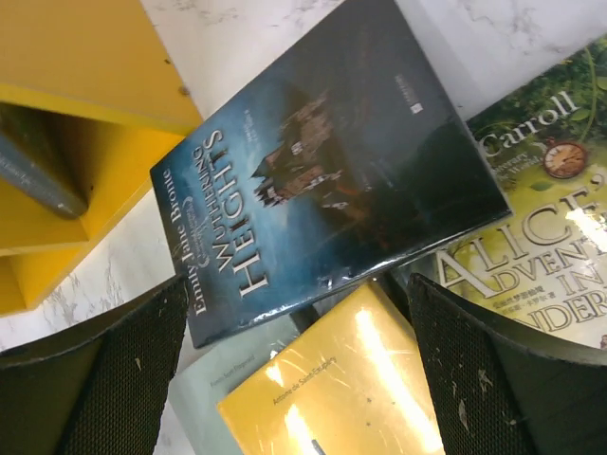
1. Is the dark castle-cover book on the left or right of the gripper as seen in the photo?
right
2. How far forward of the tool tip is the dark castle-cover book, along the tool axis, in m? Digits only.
0.08
